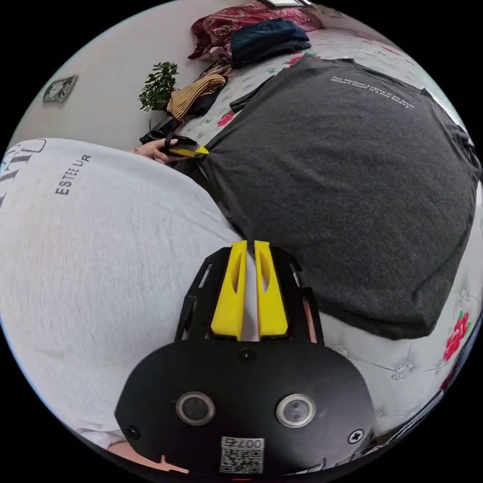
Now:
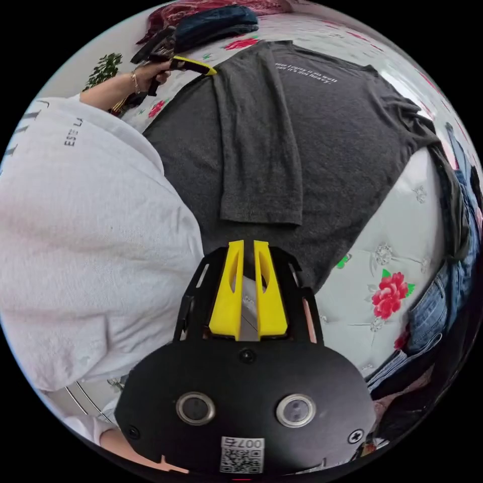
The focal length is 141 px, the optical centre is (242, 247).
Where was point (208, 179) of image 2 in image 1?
[312, 197]
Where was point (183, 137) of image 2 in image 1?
[271, 145]
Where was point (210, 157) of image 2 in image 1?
[313, 171]
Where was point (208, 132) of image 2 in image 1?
[304, 142]
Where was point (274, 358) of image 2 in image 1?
on the gripper
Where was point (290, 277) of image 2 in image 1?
on the gripper
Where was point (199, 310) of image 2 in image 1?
on the gripper
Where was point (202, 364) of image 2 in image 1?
on the gripper
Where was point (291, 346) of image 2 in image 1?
on the gripper
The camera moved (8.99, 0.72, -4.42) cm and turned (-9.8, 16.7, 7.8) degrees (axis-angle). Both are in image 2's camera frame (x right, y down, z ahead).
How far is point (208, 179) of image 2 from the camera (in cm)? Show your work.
In image 1: (312, 197)
Lens distortion: too large to triangulate
Estimated depth ≈ 21.8 cm
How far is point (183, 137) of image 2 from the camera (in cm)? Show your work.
In image 1: (271, 145)
Lens distortion: too large to triangulate
Estimated depth ≈ 23.2 cm
